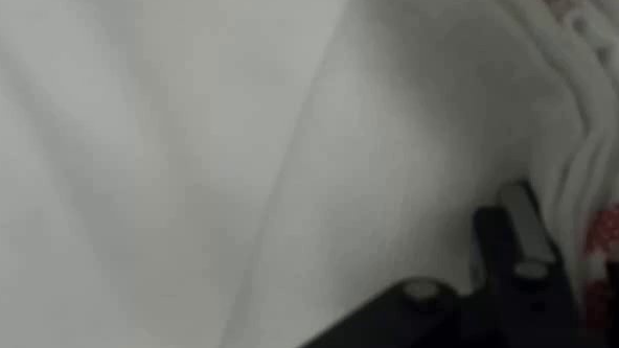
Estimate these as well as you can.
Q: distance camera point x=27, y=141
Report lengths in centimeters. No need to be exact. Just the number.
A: 21
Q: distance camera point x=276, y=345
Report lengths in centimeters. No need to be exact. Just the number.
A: 20
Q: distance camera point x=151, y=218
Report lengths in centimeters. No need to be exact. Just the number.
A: 21
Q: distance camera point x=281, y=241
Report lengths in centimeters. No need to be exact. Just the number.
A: 19
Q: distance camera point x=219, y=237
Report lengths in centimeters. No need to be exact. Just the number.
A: 21
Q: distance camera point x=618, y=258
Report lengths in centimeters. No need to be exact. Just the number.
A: 13
